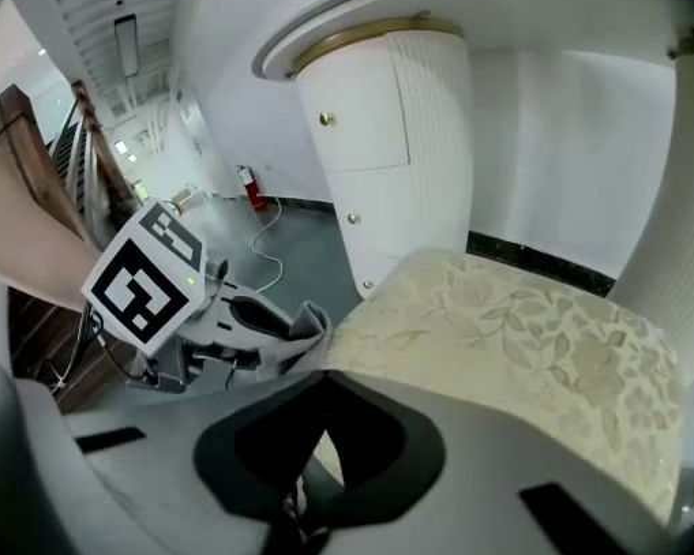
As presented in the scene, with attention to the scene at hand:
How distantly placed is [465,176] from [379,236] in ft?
0.796

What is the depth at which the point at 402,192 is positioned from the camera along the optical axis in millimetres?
393

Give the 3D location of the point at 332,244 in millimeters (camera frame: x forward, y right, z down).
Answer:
(1100, -80, -177)

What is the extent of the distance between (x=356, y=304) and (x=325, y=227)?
672 mm

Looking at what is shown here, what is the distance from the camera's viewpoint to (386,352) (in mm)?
156

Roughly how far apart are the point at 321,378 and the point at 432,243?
0.458 m

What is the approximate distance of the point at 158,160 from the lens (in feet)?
9.929

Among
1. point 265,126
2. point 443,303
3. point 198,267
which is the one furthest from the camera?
point 265,126

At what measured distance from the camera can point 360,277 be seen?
654 millimetres

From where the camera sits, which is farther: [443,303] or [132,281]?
[443,303]

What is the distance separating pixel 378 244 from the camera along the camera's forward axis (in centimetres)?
50.8

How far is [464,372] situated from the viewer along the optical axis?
0.422 feet

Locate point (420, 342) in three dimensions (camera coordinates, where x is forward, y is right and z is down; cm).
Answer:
(15.4, 5.7, 5.1)

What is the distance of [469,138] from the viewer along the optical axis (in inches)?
13.88

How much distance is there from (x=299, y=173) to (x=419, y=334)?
1.466 meters

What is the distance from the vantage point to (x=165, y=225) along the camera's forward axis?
10.8cm

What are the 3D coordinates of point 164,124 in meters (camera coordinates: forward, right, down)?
(2.736, -3.856, -3.286)

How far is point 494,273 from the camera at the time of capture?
0.612 ft

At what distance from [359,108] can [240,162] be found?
6.991ft

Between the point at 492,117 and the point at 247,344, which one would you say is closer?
the point at 247,344

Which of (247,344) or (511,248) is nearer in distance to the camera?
(247,344)

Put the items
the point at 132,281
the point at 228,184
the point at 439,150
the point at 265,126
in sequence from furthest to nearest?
the point at 228,184, the point at 265,126, the point at 439,150, the point at 132,281

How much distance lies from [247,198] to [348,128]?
2457 millimetres
